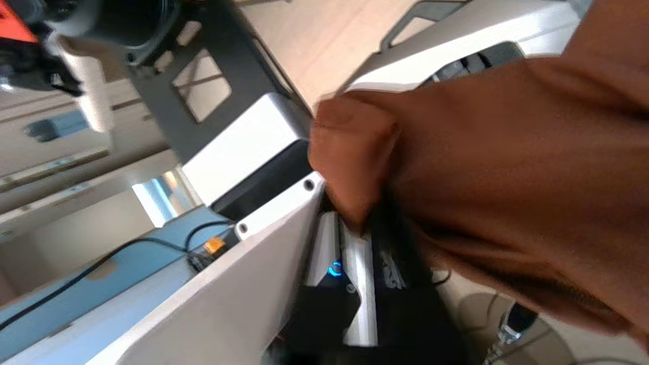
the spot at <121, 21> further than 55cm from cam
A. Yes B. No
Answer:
B
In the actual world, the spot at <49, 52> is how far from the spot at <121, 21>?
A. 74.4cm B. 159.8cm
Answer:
A
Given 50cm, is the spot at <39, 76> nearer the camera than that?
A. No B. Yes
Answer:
A
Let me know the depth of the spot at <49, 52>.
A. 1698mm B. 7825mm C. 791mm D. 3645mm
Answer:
C
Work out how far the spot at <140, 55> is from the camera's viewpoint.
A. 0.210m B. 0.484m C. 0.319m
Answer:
C
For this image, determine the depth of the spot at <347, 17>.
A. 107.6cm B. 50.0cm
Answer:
A
